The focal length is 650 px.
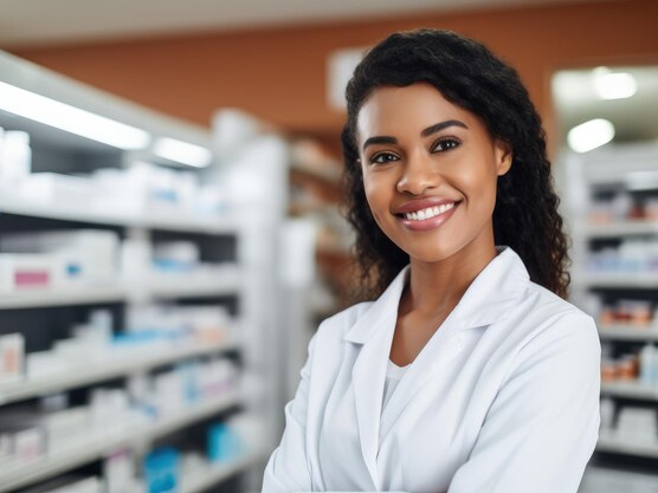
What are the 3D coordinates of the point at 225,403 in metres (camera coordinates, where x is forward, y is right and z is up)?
(4.27, -0.68, -1.03)

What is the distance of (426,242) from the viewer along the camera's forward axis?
1.27 m

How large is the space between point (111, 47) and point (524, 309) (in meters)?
5.83

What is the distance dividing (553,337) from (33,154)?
2326 millimetres

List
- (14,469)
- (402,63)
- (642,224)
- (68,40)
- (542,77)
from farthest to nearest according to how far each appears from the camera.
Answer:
(68,40)
(542,77)
(642,224)
(14,469)
(402,63)

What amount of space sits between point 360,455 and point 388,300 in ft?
1.24

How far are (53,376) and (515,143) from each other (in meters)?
2.21

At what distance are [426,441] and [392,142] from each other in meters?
0.56

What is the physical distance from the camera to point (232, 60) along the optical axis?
5.90 meters

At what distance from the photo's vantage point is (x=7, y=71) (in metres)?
2.38

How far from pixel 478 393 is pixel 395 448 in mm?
189

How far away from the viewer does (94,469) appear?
3.17 m

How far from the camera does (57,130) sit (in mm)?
2891

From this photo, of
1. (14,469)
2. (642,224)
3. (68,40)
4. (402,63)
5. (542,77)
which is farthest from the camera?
(68,40)

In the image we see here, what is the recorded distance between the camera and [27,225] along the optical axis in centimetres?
282

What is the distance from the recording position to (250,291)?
4624mm

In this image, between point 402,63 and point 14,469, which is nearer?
point 402,63

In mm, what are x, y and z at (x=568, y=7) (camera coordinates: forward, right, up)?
(5225, 1916, 1912)

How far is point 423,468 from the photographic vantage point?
1.20 metres

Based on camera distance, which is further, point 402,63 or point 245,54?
point 245,54

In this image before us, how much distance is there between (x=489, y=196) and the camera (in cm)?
129

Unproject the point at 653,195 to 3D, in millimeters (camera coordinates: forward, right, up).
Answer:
(4419, 2194, 344)

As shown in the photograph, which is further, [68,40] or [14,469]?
[68,40]
